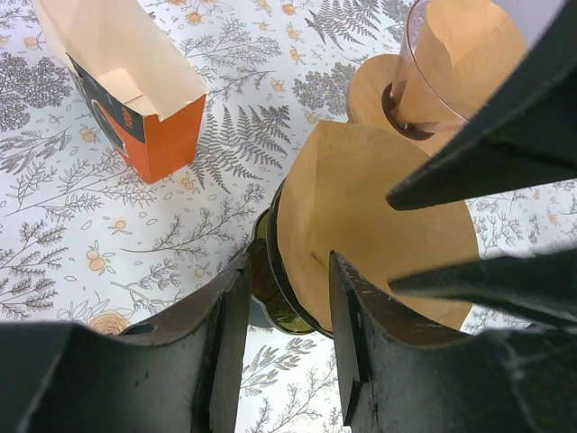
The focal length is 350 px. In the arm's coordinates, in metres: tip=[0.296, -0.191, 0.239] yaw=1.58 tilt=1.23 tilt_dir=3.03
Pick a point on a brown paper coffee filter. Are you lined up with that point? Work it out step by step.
Brown paper coffee filter: pixel (334, 207)
Spot straight below the gripper: (282, 268)
Gap right in the picture ≈ 0.038 m
Gap up in the picture ≈ 0.043 m
Picture right, in the arm's axes = (cos(yaw), sin(yaw)) = (cos(1.58), sin(1.58)) = (-0.009, 1.000)
Picture up, in the arm's axes = (-sin(yaw), cos(yaw)) = (-1.000, -0.009)
Move = gap right * picture right + gap up * picture up = 0.038 * (-0.009, 1.000) + 0.043 * (-1.000, -0.009) = (-0.043, 0.038) m
Target = tip + move = (0.296, -0.191) + (-0.043, 0.038) = (0.253, -0.153) m
Length of the move = sqrt((-0.043)^2 + 0.038^2) = 0.057 m
Lined up (within 0.02 m)? 0.057 >= 0.02, so no
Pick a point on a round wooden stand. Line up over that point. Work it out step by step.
Round wooden stand: pixel (375, 74)
Spot straight below the gripper: (282, 268)
Gap right in the picture ≈ 0.106 m
Gap up in the picture ≈ 0.195 m
Picture right, in the arm's axes = (cos(yaw), sin(yaw)) = (cos(1.58), sin(1.58)) = (-0.009, 1.000)
Picture up, in the arm's axes = (-sin(yaw), cos(yaw)) = (-1.000, -0.009)
Move = gap right * picture right + gap up * picture up = 0.106 * (-0.009, 1.000) + 0.195 * (-1.000, -0.009) = (-0.196, 0.104) m
Target = tip + move = (0.296, -0.191) + (-0.196, 0.104) = (0.100, -0.087) m
Length of the move = sqrt((-0.196)^2 + 0.104^2) = 0.222 m
Lined up before the move (within 0.02 m)? 0.222 >= 0.02, so no
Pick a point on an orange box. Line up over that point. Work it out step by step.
Orange box: pixel (142, 92)
Spot straight below the gripper: (282, 268)
Gap right in the picture ≈ -0.101 m
Gap up in the picture ≈ 0.228 m
Picture right, in the arm's axes = (cos(yaw), sin(yaw)) = (cos(1.58), sin(1.58)) = (-0.009, 1.000)
Picture up, in the arm's axes = (-sin(yaw), cos(yaw)) = (-1.000, -0.009)
Move = gap right * picture right + gap up * picture up = -0.101 * (-0.009, 1.000) + 0.228 * (-1.000, -0.009) = (-0.227, -0.103) m
Target = tip + move = (0.296, -0.191) + (-0.227, -0.103) = (0.069, -0.294) m
Length of the move = sqrt((-0.227)^2 + (-0.103)^2) = 0.249 m
Lined up before the move (within 0.02 m)? 0.249 >= 0.02, so no
